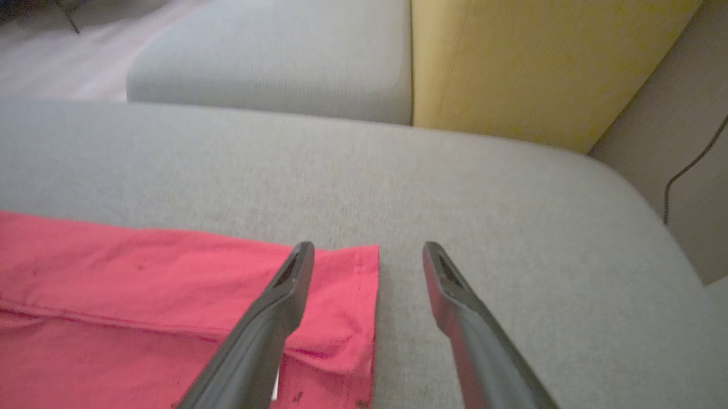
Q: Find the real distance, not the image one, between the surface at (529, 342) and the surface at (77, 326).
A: That's roughly 31.2 cm.
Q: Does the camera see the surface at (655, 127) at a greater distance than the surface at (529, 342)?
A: yes
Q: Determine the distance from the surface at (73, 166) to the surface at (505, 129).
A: Best guess: 56.7 cm.
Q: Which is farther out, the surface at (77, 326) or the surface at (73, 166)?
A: The surface at (73, 166) is the more distant one.
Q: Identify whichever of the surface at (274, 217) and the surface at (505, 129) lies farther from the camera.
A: The surface at (505, 129) is further away.
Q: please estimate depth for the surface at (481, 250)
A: It's about 24.3 cm away.
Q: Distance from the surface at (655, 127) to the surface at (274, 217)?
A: I get 51.2 cm.
